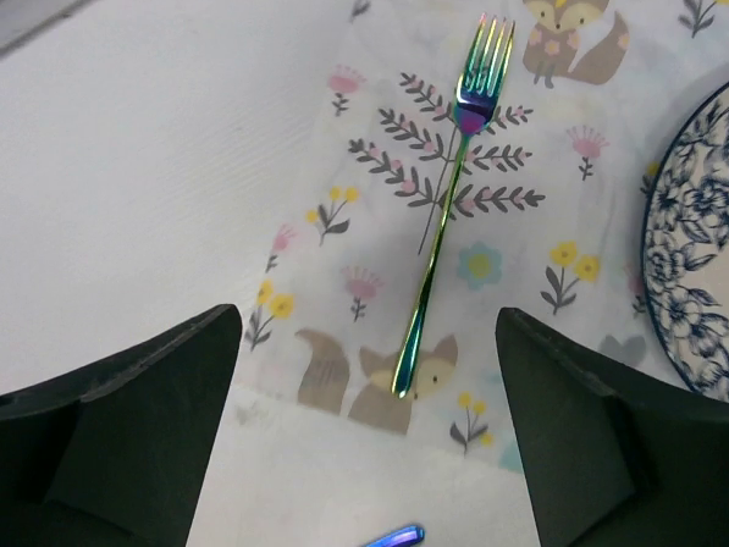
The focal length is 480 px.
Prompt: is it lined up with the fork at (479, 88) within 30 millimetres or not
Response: No.

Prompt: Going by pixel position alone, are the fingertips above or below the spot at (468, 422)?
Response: Above.

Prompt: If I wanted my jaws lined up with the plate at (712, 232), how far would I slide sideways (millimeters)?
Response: Right 180 millimetres.

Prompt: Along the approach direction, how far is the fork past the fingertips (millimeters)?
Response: 161 millimetres.

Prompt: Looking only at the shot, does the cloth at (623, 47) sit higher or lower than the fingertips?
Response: Higher.

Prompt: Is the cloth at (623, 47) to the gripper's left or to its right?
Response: Right.

